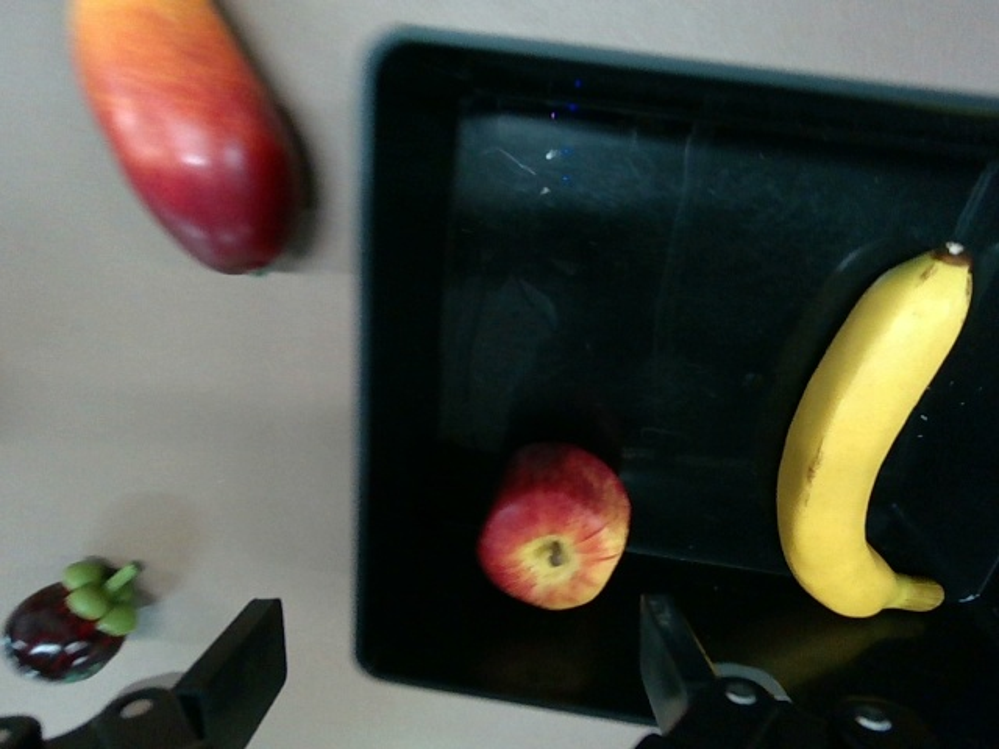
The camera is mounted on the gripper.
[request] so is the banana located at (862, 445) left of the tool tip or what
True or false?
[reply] False.
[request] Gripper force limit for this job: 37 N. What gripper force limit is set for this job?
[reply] 37 N
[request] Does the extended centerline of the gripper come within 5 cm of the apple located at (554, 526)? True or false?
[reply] True.
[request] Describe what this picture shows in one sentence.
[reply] A gripper's two black fingers reach over a pale surface and a black tray, with several fruit-like objects lying in and beside the tray.
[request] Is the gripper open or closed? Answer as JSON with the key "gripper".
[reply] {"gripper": "open"}
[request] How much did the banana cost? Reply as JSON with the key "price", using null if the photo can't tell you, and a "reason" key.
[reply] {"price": null, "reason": "The photo can't show what the banana cost."}
